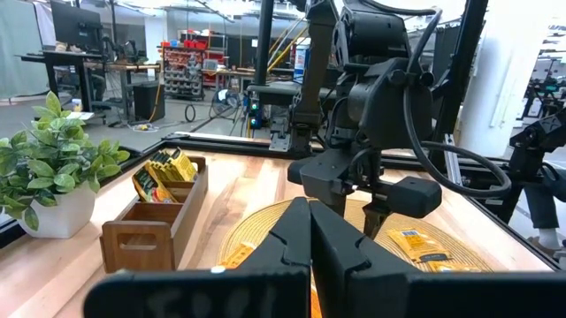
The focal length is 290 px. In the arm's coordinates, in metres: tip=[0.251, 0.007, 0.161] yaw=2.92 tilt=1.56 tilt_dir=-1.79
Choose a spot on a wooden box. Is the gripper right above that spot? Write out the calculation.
Wooden box: pixel (144, 238)
Going straight down, the gripper lands: below the image
Offset right in the image ≈ -0.159 m
Offset up in the image ≈ 0.173 m
Image right, in the arm's axes = (cos(yaw), sin(yaw)) = (cos(2.92), sin(2.92)) = (-0.976, 0.220)
Image up, in the arm's axes = (-sin(yaw), cos(yaw)) = (-0.220, -0.976)
Move = offset right × image right + offset up × image up = -0.159 × (-0.976, 0.220) + 0.173 × (-0.220, -0.976) = (0.117, -0.204) m
New position = tip + move = (0.251, 0.007) + (0.117, -0.204) = (0.368, -0.197) m
Distance to move = √(0.117² + (-0.204)²) = 0.235 m
Lined up (within 0.02 m)? 0.235 ≥ 0.02, so no
